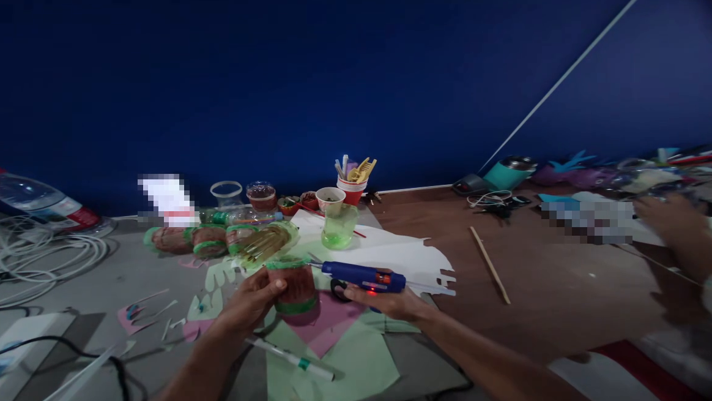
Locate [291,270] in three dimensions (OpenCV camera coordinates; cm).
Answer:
(-8.9, 12.8, 25.3)

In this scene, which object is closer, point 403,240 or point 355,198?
point 403,240

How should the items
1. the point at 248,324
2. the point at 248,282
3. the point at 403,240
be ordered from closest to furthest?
the point at 248,324
the point at 248,282
the point at 403,240

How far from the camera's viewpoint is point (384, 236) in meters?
0.468

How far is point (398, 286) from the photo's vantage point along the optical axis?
23.3 cm

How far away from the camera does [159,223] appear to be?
413 millimetres

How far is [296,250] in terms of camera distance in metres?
0.394

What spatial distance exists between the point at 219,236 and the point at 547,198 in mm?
924

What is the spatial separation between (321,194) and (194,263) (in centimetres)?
34.5

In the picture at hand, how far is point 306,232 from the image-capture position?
0.437m

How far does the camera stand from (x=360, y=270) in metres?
0.244

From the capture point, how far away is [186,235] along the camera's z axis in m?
0.341

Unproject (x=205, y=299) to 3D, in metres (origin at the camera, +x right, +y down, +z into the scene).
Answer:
(-0.256, 0.227, 0.290)

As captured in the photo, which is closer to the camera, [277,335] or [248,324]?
[248,324]

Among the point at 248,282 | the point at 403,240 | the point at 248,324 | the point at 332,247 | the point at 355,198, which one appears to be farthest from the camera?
the point at 355,198

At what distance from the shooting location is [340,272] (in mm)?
244

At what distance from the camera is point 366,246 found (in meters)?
0.437

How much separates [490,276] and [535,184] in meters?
0.579

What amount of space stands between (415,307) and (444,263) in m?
0.211

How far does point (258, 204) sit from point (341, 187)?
21.4 cm

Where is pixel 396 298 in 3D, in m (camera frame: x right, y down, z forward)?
(0.046, 0.151, 0.232)

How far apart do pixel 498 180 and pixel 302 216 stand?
597mm
